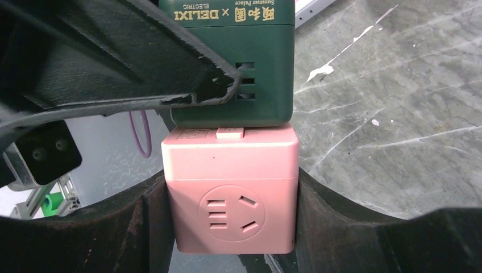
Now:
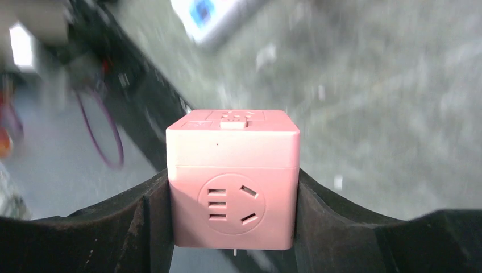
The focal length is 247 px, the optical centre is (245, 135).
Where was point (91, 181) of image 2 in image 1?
[125, 160]
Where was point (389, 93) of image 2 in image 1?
[455, 140]
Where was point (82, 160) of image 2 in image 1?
[118, 138]
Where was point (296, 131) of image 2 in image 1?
moved
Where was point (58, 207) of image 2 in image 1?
[92, 176]
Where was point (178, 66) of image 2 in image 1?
hidden
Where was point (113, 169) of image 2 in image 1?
[146, 153]
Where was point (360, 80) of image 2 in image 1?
[423, 118]
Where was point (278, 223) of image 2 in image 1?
moved
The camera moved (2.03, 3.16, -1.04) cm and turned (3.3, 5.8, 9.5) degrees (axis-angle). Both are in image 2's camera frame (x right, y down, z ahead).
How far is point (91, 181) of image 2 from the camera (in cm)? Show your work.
Match in image 1: (125, 160)
Lens distortion: small
Without the rotation = (125, 160) rotated by (-3.3, -5.8, -9.5) degrees = (99, 199)
Shift in y = 199 - 181 = 18 px
Pixels from centre = 199 - 135 = 64 px
Depth = (focal length * move down - pixels from centre * move ahead) / shift = (247 * 3.16 - 64 * (-1.04)) / 18 = (780.52 - (-66.56)) / 18 = 847.08 / 18 = 47.1 cm
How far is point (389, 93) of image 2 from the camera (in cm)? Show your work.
Match in image 1: (455, 140)
Lens distortion: small
Without the rotation = (455, 140) rotated by (-3.3, -5.8, -9.5) degrees = (414, 123)
Shift in y = 123 - 93 = 30 px
Pixels from centre = 123 - 135 = -12 px
Depth = (focal length * move down - pixels from centre * move ahead) / shift = (247 * 3.16 - (-12) * (-1.04)) / 30 = (780.52 - 12.48) / 30 = 768.04 / 30 = 25.6 cm
